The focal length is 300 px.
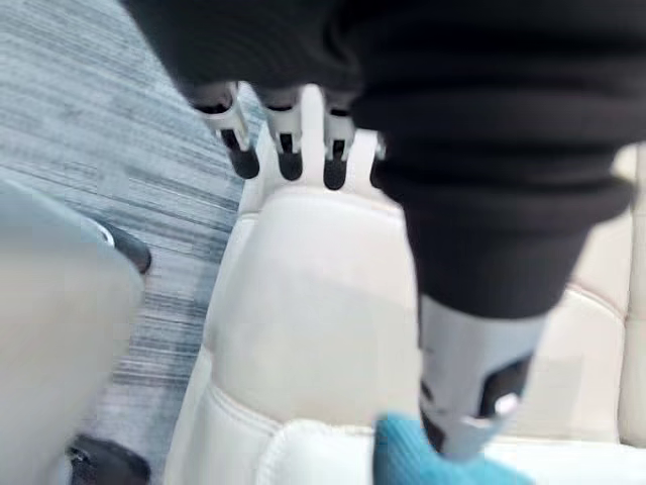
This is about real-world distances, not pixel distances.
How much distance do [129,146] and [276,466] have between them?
555 millimetres

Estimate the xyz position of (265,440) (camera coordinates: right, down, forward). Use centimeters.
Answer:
(-4.2, 12.2, 19.8)

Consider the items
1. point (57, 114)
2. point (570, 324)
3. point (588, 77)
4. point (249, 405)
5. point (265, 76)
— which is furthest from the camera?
point (57, 114)

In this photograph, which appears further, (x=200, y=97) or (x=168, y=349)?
(x=168, y=349)

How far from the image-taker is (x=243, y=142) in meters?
0.154

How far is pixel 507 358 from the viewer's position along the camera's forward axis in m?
0.055

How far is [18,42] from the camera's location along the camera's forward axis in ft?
1.534

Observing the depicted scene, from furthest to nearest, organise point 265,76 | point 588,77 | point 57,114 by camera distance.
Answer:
1. point 57,114
2. point 265,76
3. point 588,77

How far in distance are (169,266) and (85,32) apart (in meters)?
0.413

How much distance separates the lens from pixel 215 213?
57.2 centimetres

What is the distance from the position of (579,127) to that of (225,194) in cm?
60.1

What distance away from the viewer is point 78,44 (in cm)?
49.9

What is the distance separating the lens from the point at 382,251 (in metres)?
0.246

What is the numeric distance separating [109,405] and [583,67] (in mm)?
635

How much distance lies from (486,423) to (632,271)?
0.504 m

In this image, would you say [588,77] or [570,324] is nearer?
[588,77]

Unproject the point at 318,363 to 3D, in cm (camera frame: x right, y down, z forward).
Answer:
(-0.9, 8.1, 22.2)

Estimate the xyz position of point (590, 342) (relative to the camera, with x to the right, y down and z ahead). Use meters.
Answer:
(0.298, 0.103, 0.350)

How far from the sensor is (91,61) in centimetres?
50.6

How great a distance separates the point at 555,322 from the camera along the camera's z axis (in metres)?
0.321

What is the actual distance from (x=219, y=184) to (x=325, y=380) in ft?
1.541

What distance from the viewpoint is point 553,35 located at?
1.24 inches

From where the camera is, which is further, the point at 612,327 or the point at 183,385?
the point at 183,385
